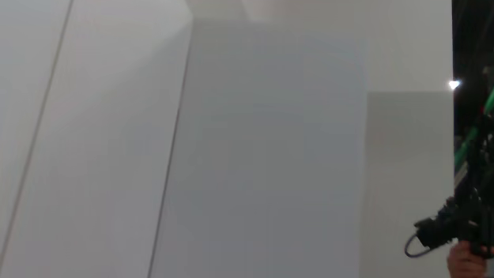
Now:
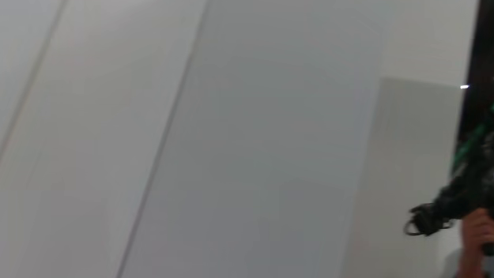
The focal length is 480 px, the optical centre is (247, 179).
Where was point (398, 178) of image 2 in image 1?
[403, 187]
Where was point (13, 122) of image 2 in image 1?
[14, 215]
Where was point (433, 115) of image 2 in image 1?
[427, 121]
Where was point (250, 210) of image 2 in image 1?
[257, 252]
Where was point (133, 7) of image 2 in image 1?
[117, 78]
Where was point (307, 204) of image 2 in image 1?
[312, 238]
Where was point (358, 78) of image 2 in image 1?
[344, 107]
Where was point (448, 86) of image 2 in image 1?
[437, 90]
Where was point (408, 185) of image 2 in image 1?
[413, 193]
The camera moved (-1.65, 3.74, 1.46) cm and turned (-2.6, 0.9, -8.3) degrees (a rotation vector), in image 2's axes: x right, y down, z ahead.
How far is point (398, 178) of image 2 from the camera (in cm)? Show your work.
In image 1: (403, 187)
Lens distortion: small
Without the rotation = (403, 187) rotated by (2.6, -0.9, 8.3) degrees = (393, 187)
Disparity in y = 187 - 178 = 9 px, too small to triangulate
Depth by eye ≈ 188.1 cm
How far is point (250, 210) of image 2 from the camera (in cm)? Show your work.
In image 1: (257, 252)
Lens distortion: small
Without the rotation = (257, 252) rotated by (2.6, -0.9, 8.3) degrees = (240, 230)
Disparity in y = 230 - 210 = 20 px
Pixels from centre = 230 - 179 = 51 px
Depth = (focal length * move down - pixels from centre * move ahead) / disparity = (480 * 3.74 - 51 * 1.46) / 20 = (1795.2 - 74.46) / 20 = 1720.74 / 20 = 86.0 cm
